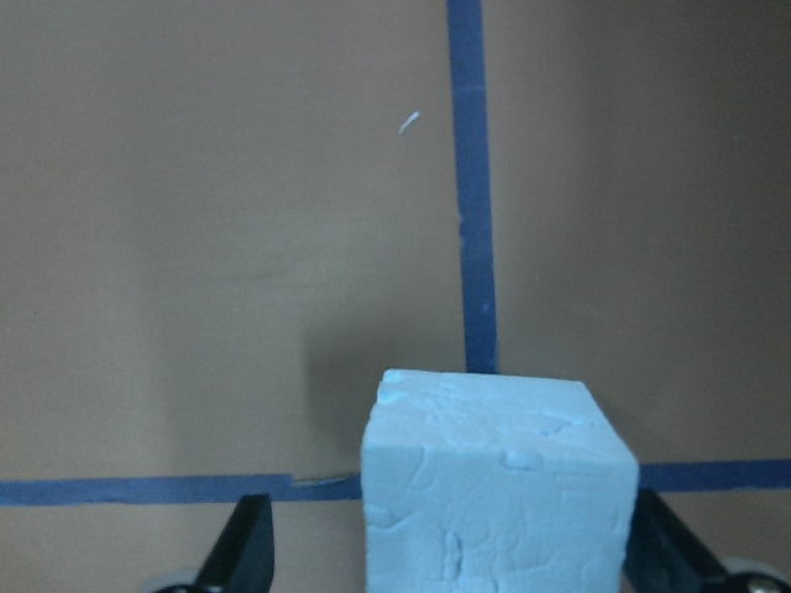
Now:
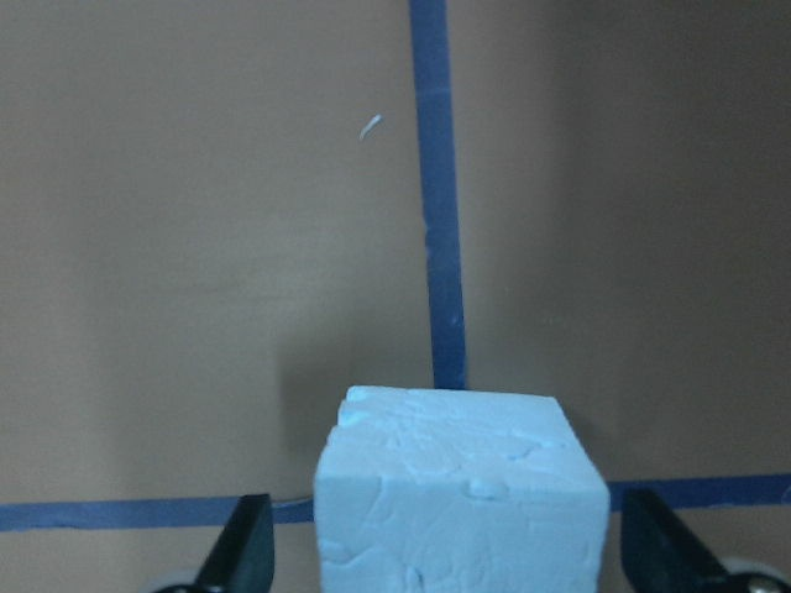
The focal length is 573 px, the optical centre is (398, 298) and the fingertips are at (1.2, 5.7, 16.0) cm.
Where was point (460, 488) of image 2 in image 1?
[497, 458]
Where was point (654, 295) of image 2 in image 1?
[677, 288]
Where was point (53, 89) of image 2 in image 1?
[113, 86]
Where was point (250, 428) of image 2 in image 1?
[290, 409]
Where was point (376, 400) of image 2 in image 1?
[412, 382]
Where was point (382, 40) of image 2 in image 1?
[421, 40]
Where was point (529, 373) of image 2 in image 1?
[558, 359]
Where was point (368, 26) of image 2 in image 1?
[408, 27]
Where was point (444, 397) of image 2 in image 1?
[477, 380]
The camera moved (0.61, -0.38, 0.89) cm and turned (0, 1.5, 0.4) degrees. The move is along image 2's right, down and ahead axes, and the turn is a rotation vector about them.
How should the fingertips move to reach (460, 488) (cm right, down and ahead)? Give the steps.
Match in image 1: (497, 458)
Lens distortion: small
Without the rotation = (497, 458) rotated by (0, -1.5, -0.4) degrees = (483, 457)
Parallax in y = 457 - 488 = -31 px
Pixels from centre = 457 - 298 = 159 px
Depth = (focal length · move down - pixels from centre · move ahead) / parallax = (573 · (-0.38) - 159 · 0.89) / (-31) = (-217.74 - 141.51) / (-31) = -359.25 / (-31) = 11.6 cm
Right of the camera = (x - centre x) · depth / focal length = (460 - 398) · 11.6 / 573 = 1.3 cm
Down from the camera = (y - centre y) · depth / focal length = (488 - 298) · 11.6 / 573 = 3.8 cm
Offset = (right, down, depth) - fingertips = (1.3, 3.8, 11.6) - (1.2, 5.7, 16.0) = (0.1, -1.9, -4.4) cm
Is that point where the fingertips would close? no
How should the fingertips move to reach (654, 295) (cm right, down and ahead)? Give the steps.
Match in image 1: (677, 288)
Lens distortion: small
Without the rotation = (677, 288) rotated by (0, -1.5, -0.4) degrees = (659, 286)
Parallax in y = 286 - 295 = -9 px, too small to triangulate
Depth ≈ 16.4 cm
Right of the camera = (x - centre x) · depth / focal length = (654 - 398) · 16.4 / 573 = 7.3 cm
Down from the camera = (y - centre y) · depth / focal length = (295 - 298) · 16.4 / 573 = -0.1 cm
Offset = (right, down, depth) - fingertips = (7.3, -0.1, 16.4) - (1.2, 5.7, 16.0) = (6.1, -5.8, 0.4) cm
Is that point where the fingertips would close? no
